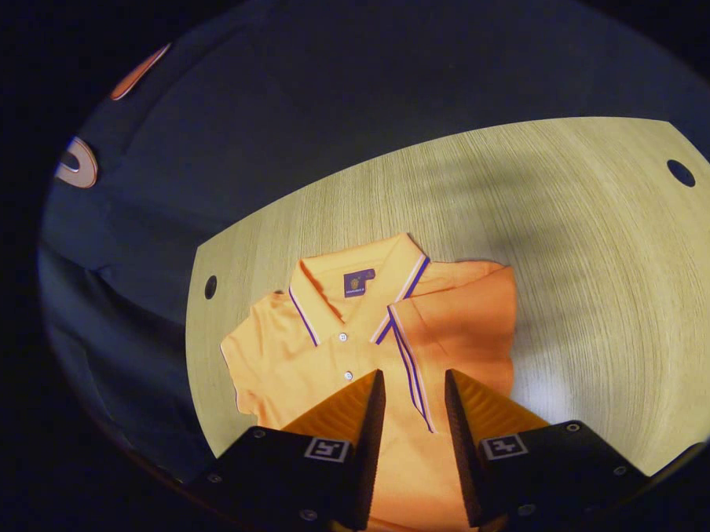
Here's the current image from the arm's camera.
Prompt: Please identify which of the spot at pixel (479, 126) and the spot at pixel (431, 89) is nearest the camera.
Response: The spot at pixel (431, 89).

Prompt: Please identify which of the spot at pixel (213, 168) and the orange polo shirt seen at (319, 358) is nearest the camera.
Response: The orange polo shirt seen at (319, 358).

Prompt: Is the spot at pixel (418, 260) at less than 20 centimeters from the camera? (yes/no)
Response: No.

